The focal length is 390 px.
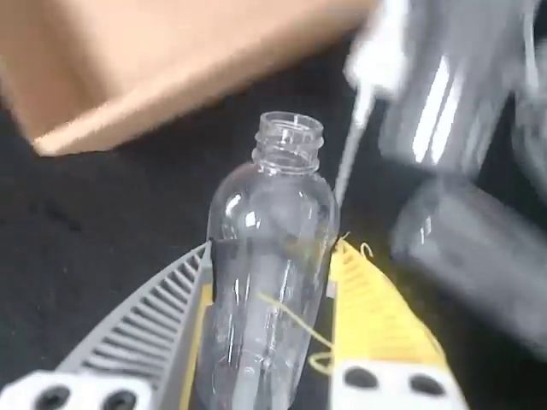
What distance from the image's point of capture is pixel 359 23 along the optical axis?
186mm

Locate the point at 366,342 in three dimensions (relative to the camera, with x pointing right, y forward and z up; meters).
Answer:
(0.023, 0.088, -0.032)

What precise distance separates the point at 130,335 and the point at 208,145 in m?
0.14

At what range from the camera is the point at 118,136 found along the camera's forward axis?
19.9 centimetres

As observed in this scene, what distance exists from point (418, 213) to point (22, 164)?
22.8cm

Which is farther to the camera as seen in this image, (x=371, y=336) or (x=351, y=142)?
(x=351, y=142)

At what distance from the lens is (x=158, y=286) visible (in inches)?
4.13

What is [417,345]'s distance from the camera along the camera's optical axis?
8.6cm

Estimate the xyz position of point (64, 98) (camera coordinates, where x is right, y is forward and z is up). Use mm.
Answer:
(-100, 197, 51)

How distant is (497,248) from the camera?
0.17m

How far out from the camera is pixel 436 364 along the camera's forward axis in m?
0.08

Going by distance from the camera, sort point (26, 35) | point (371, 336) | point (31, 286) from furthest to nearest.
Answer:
point (31, 286)
point (26, 35)
point (371, 336)

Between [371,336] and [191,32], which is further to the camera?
[191,32]

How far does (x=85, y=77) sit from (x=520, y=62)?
21.9cm

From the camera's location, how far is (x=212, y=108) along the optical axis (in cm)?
21.2

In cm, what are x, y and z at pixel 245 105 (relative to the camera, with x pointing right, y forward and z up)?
(-1.0, 20.9, 5.1)

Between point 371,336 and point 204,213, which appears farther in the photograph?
point 204,213

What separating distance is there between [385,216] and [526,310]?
0.240 feet

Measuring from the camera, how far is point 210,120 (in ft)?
0.70

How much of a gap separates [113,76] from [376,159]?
15.1 cm

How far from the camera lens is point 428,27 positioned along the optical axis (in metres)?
0.18

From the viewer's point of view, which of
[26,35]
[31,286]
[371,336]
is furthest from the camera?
[31,286]

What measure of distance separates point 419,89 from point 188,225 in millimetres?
139
